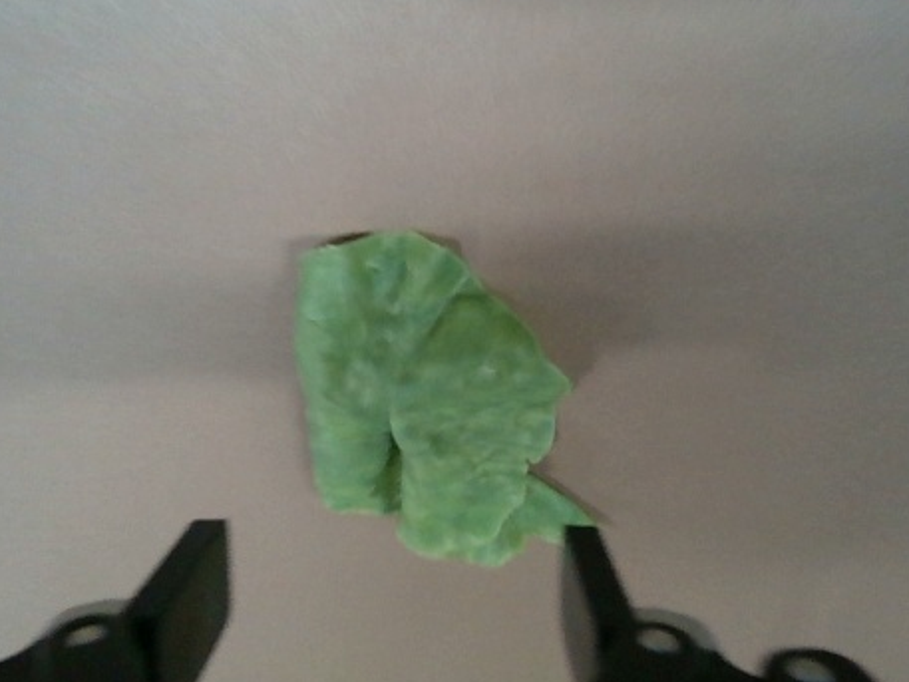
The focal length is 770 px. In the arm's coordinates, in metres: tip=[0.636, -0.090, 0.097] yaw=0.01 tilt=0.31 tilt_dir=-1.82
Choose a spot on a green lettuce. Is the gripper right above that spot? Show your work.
Green lettuce: pixel (430, 388)
Where the gripper would land: (429, 397)
Gap right in the picture ≈ 0.001 m
Gap up in the picture ≈ 0.003 m
Picture right, in the arm's axes = (cos(yaw), sin(yaw)) = (cos(0.01), sin(0.01)) = (1.000, 0.010)
Picture up, in the arm's axes = (-sin(yaw), cos(yaw)) = (-0.010, 1.000)
Move = gap right * picture right + gap up * picture up = 0.001 * (1.000, 0.010) + 0.003 * (-0.010, 1.000) = (0.001, 0.003) m
Target = tip + move = (0.636, -0.090) + (0.001, 0.003) = (0.637, -0.087) m
Length of the move = sqrt(0.001^2 + 0.003^2) = 0.003 m
Lined up (within 0.02 m)? 0.003 < 0.02, so yes
